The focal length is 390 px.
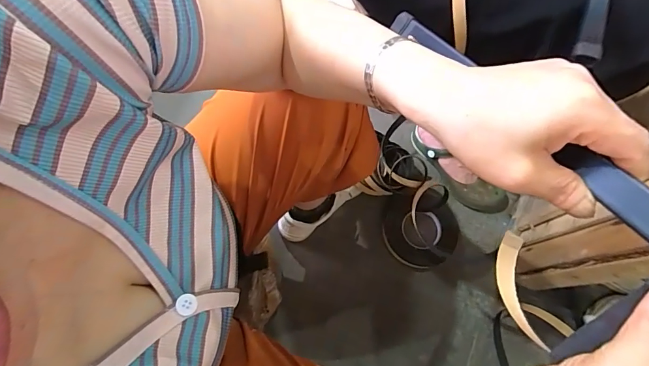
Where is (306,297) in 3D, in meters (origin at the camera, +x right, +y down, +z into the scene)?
(-0.036, 0.228, 0.765)

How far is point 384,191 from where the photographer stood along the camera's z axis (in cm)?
75.3

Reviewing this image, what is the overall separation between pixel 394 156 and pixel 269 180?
396mm

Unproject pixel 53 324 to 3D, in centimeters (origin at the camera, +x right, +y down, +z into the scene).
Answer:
(-14.3, 7.5, 20.4)

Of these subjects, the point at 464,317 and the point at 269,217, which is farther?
the point at 464,317

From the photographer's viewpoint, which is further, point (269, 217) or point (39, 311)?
point (269, 217)

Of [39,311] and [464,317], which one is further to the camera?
[464,317]

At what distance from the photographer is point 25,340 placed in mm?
189

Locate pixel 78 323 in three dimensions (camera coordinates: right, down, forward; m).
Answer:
(-0.139, 0.079, 0.218)

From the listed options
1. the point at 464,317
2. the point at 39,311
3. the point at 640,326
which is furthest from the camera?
the point at 464,317

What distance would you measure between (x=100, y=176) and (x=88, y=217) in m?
0.026

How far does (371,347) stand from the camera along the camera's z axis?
0.720m

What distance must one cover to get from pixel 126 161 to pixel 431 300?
670 millimetres

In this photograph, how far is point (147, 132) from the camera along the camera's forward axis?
0.219 m

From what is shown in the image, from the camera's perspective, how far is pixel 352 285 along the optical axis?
77.4 centimetres

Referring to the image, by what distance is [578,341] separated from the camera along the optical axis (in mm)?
195

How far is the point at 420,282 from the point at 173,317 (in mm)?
595

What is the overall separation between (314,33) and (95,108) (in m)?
0.165

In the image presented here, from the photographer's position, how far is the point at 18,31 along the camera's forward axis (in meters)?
0.158

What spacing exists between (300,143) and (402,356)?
1.605 feet

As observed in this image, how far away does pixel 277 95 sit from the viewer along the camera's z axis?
15.86 inches

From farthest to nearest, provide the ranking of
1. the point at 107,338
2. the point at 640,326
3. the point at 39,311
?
1. the point at 107,338
2. the point at 39,311
3. the point at 640,326

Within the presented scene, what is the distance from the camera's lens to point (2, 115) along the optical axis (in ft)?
0.554
